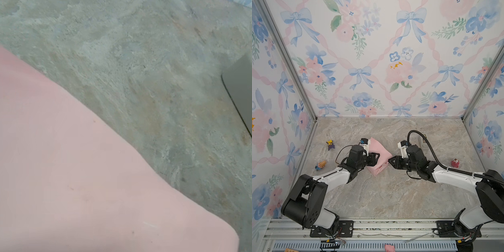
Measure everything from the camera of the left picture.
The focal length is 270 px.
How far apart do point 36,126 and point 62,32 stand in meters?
0.182

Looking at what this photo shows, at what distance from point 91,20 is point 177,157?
0.586ft

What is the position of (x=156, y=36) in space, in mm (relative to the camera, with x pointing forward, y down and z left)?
(380, -108, -43)

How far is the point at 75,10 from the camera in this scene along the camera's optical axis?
0.328 meters

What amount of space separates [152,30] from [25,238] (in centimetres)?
32.2

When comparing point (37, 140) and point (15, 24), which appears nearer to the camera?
point (37, 140)

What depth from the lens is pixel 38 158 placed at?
0.437ft

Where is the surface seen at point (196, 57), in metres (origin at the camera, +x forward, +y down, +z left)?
(0.404, -0.090, -0.104)

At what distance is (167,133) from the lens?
29.3 cm

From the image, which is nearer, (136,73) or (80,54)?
(80,54)

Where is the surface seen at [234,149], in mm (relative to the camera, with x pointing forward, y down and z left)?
(336, 29, -138)

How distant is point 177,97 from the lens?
1.097 ft

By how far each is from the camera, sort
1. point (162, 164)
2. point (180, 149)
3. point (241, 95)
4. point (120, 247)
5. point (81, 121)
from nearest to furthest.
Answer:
point (120, 247), point (81, 121), point (162, 164), point (180, 149), point (241, 95)

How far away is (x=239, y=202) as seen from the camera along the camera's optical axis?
0.954ft

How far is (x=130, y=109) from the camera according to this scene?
28.6 centimetres

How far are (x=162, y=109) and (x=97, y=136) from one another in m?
0.169

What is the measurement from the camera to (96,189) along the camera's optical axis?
13.6cm

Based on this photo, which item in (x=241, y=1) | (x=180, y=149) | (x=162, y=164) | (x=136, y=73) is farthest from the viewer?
(x=241, y=1)

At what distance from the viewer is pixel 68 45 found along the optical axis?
0.962 feet

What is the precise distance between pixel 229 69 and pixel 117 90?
19.4cm

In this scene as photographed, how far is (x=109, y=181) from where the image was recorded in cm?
14.2

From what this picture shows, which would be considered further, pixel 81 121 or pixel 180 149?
pixel 180 149
